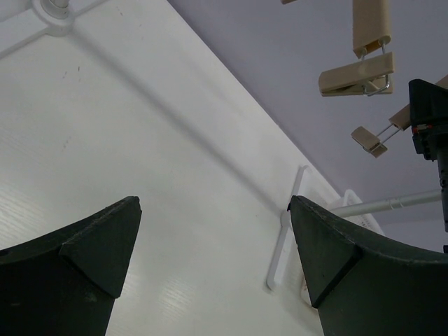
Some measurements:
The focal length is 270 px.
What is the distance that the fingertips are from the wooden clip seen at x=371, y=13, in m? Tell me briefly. About 0.227 m straight-line.
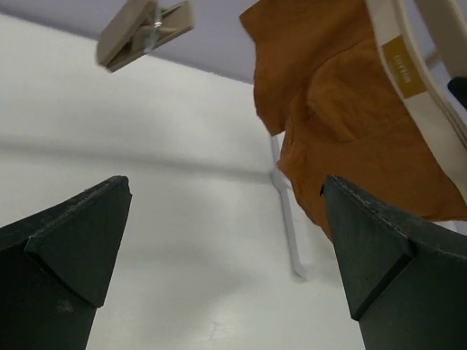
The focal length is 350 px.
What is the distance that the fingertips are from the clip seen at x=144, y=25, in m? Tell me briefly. About 0.088 m straight-line.
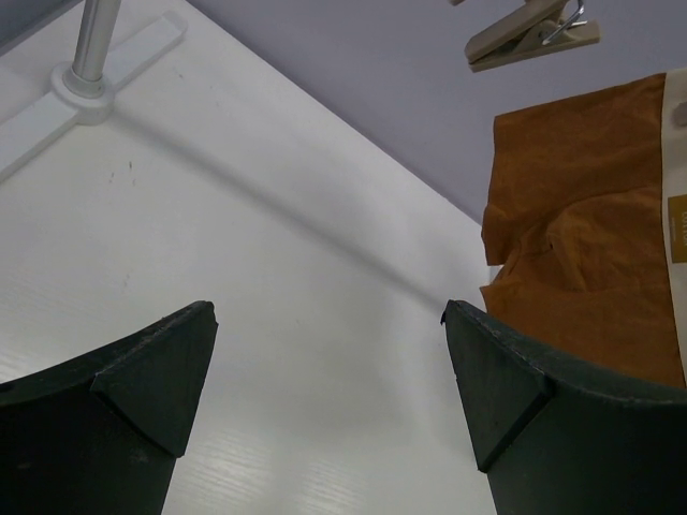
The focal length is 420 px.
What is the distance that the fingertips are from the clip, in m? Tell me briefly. About 0.156 m straight-line.
